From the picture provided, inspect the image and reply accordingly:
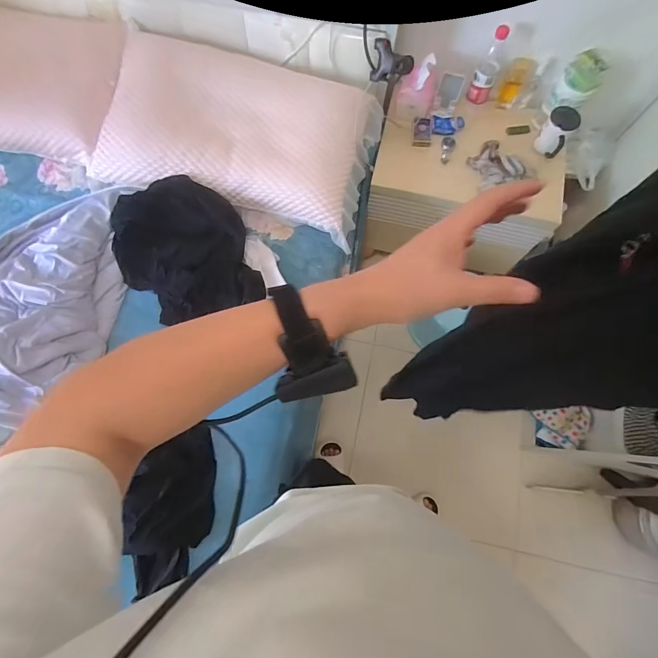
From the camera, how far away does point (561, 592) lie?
130.9cm

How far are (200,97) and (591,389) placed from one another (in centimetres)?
114.3

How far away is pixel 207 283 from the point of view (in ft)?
2.96

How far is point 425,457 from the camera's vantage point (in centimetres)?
139.2

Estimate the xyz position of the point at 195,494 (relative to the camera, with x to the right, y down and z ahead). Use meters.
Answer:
(-0.304, 0.375, 0.833)

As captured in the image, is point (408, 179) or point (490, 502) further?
point (490, 502)

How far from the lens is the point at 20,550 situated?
16.4 cm

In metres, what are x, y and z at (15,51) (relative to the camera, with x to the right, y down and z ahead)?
(-0.952, -0.842, 1.113)

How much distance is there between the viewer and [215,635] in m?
0.17

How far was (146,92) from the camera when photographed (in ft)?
3.37

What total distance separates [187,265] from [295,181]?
35.5 centimetres

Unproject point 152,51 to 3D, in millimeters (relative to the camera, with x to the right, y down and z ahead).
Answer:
(-504, -791, 1045)

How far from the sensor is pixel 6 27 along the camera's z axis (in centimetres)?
113.4

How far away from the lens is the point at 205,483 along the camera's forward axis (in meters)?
0.85

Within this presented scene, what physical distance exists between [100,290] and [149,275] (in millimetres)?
134

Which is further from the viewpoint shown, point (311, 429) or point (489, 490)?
point (489, 490)

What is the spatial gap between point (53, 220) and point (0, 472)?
1.06 m

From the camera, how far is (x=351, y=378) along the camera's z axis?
13.13 inches

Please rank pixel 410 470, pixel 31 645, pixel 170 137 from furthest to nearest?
1. pixel 410 470
2. pixel 170 137
3. pixel 31 645

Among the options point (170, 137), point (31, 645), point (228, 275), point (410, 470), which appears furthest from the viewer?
point (410, 470)

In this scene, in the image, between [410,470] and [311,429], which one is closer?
[311,429]

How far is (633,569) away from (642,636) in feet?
0.70

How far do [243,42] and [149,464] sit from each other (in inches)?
44.42
